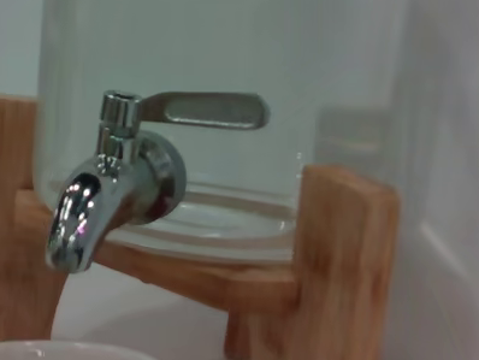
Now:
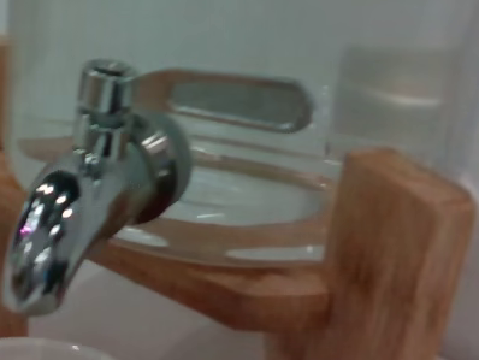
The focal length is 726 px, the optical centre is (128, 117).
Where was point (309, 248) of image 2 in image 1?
[281, 251]
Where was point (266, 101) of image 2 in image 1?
[235, 108]
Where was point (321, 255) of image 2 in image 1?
[291, 256]
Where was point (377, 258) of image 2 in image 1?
[330, 244]
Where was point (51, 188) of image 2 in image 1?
[77, 186]
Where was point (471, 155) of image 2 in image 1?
[429, 202]
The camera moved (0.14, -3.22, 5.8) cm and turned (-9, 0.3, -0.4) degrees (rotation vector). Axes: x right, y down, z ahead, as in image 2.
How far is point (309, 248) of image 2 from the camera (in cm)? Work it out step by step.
Same point in image 1: (281, 251)
Lens distortion: small
Without the rotation = (281, 251) rotated by (9, -0.3, 0.4) degrees = (274, 136)
Shift in y = 136 − 248 = -112 px
Pixels from centre = 136 − 117 = 19 px
Depth = (focal length × move down − pixels from centre × move ahead) / shift = (726 × (-3.22) − 19 × 5.8) / (-112) = (-2337.72 − 110.2) / (-112) = -2447.92 / (-112) = 21.9 cm
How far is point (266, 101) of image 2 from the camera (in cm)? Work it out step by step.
Same point in image 1: (235, 108)
Lens distortion: small
Without the rotation = (235, 108) rotated by (9, -0.3, 0.4) degrees = (233, -6)
Shift in y = -6 − 101 = -107 px
Pixels from centre = -6 − 117 = -123 px
Depth = (focal length × move down − pixels from centre × move ahead) / shift = (726 × (-3.22) − (-123) × 5.8) / (-107) = (-2337.72 − (-713.4)) / (-107) = -1624.32 / (-107) = 15.2 cm
